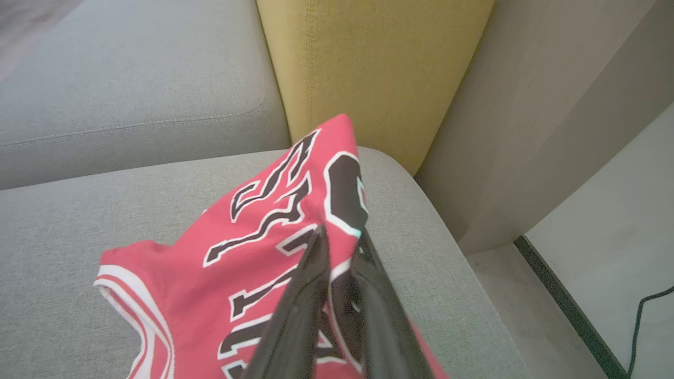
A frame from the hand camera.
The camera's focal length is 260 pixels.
Which object lies further away from the lens, the garment located at 274,211 or the spot at 516,126?
the spot at 516,126
Estimate the depth separation of the spot at 209,88 relative to the spot at 62,362.
30.8 centimeters
Answer this for the image: the spot at 459,92 closer to the camera than the yellow back cushion located at 369,63? Return a boolean.
false
Depth of the spot at 504,180 from the viewer?
43.8 centimeters
How far is the beige panel located at 527,132 from me, looking through this camera?
38.4 centimeters
